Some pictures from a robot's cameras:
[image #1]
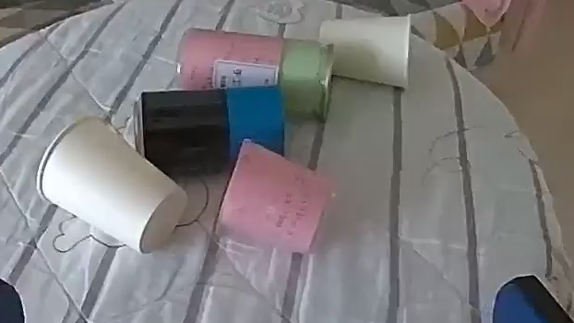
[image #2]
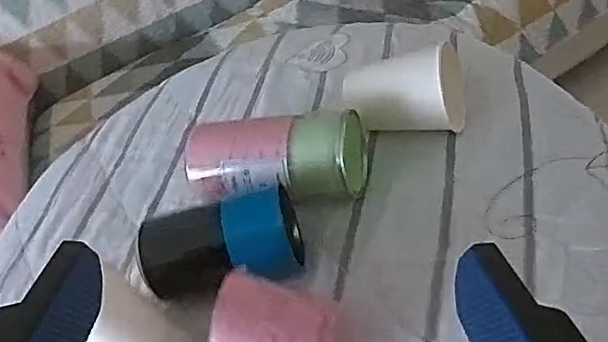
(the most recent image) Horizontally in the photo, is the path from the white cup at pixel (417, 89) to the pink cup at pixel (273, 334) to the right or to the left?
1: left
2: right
1
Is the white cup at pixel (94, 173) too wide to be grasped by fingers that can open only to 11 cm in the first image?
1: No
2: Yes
1
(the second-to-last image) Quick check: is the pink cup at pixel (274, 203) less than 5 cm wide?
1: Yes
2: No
2
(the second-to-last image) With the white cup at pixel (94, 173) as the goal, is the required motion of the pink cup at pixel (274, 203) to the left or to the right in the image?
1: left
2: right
1
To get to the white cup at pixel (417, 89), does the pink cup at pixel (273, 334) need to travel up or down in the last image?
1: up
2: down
1
